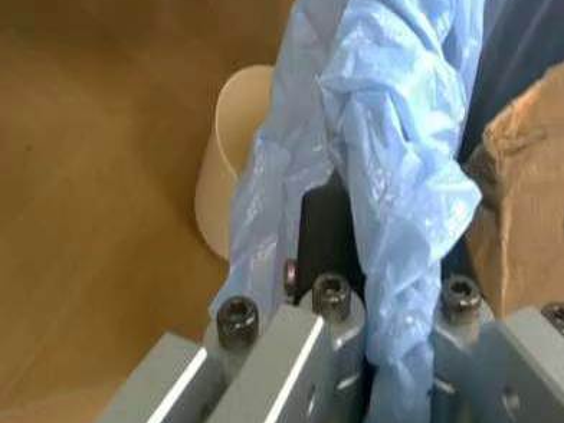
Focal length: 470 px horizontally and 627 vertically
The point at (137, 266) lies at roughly 900mm from the camera.
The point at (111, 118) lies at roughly 971mm from the camera.
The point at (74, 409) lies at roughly 789mm from the camera.
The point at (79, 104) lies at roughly 956mm from the camera.
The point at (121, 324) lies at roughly 857mm from the camera.
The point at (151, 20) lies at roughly 1085mm from the camera.
